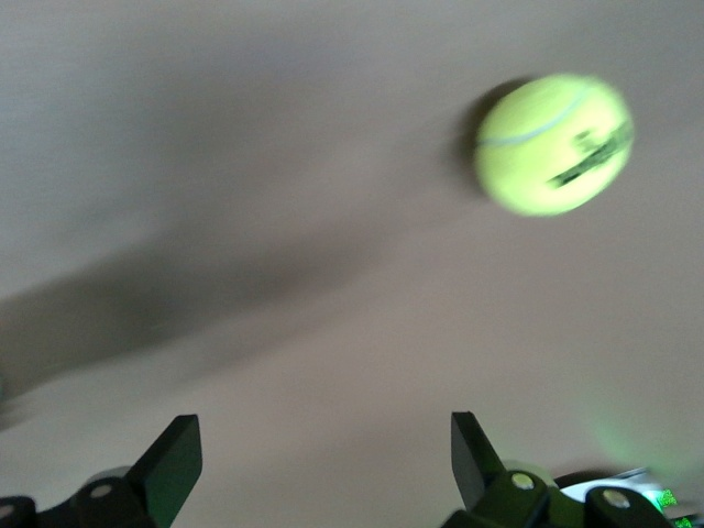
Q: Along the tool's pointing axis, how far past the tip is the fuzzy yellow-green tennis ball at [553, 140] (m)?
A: approx. 0.040 m
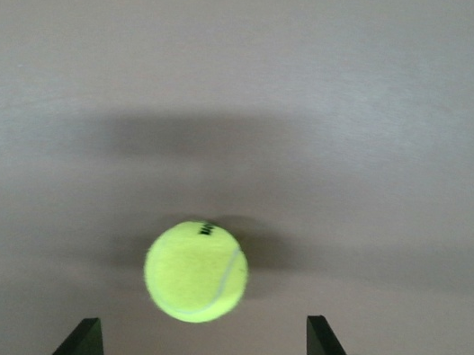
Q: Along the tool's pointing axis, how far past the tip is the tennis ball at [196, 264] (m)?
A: approx. 0.056 m
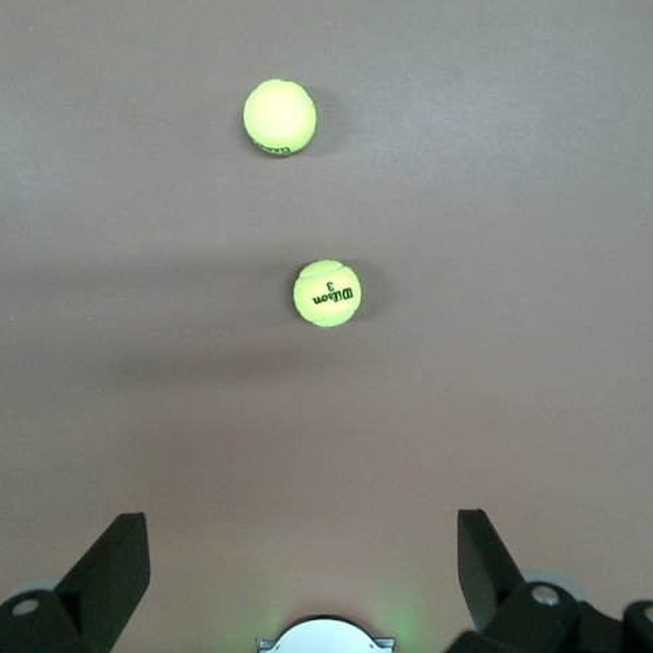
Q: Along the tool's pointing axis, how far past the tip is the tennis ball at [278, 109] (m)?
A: approx. 0.344 m
